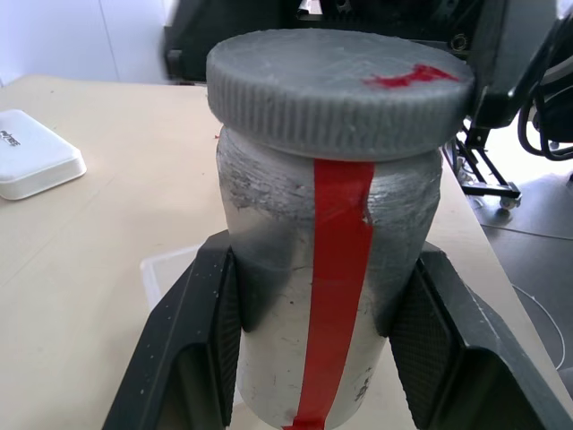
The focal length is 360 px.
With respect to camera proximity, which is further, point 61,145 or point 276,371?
point 61,145

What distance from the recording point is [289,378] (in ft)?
0.28

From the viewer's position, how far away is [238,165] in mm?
62

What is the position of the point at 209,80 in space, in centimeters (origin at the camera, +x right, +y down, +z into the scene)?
(-1.3, -2.4, 6.1)

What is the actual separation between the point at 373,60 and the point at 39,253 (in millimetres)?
322

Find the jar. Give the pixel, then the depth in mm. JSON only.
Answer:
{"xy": [330, 270], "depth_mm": 63}

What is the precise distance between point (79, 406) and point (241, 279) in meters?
0.18

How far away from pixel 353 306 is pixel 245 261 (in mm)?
23

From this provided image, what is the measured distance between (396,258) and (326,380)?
38 mm

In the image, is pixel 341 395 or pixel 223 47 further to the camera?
pixel 341 395

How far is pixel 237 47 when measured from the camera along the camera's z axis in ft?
0.21

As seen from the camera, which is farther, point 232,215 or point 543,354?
point 543,354

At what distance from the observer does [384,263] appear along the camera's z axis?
2.52 inches

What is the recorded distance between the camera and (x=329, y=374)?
82mm

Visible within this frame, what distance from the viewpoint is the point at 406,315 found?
76 millimetres

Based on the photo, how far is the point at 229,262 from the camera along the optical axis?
7.5 cm

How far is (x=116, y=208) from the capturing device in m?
0.34

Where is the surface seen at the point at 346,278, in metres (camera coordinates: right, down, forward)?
(0.011, 0.011, 0.064)
